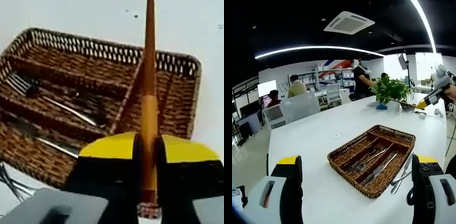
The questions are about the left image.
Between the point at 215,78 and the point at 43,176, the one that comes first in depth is the point at 43,176.
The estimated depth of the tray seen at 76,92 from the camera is 40.5 cm.
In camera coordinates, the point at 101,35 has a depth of 49.5 cm.
